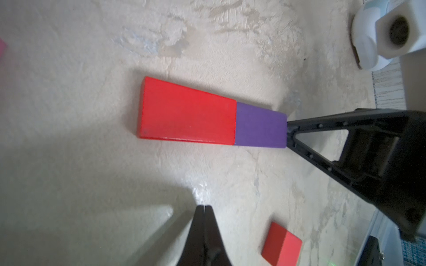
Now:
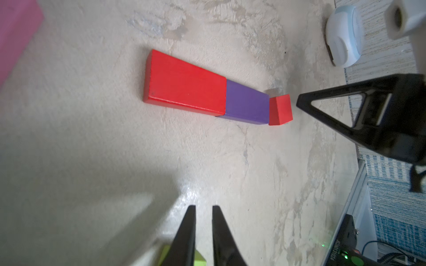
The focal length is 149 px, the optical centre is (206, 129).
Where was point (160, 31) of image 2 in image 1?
[156, 48]
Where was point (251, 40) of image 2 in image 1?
[265, 49]
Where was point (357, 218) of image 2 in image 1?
[382, 240]
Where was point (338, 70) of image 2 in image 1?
[364, 73]
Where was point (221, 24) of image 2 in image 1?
[229, 33]
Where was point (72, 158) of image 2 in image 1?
[43, 214]
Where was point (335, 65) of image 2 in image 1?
[361, 68]
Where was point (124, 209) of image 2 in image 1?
out of view
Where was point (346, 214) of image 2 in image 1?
[370, 236]
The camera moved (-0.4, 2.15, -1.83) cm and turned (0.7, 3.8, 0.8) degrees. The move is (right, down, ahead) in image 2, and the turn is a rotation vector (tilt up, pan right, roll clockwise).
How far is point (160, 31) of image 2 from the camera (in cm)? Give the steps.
In image 1: (156, 48)
Lens distortion: small, but non-square pixels can throw off triangulation
Depth ≈ 10.4 cm
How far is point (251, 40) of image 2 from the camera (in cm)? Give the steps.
In image 1: (265, 49)
Lens distortion: small, but non-square pixels can throw off triangulation
Depth ≈ 16.5 cm
